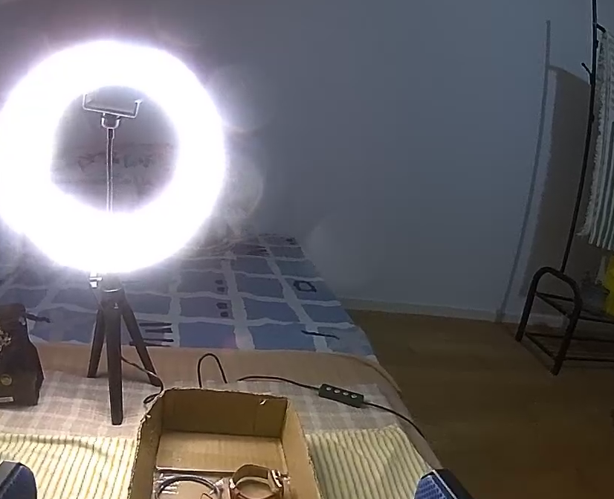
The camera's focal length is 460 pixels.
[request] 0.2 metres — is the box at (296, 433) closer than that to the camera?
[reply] No.
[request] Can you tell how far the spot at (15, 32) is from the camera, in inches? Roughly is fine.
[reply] 45 inches.
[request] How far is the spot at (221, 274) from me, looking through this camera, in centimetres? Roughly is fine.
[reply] 125 centimetres.
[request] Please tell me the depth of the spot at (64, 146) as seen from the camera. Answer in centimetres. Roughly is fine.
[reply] 49 centimetres.
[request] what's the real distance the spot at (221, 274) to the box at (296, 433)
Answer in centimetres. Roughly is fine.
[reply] 80 centimetres.
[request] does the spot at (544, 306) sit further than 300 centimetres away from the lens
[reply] No.
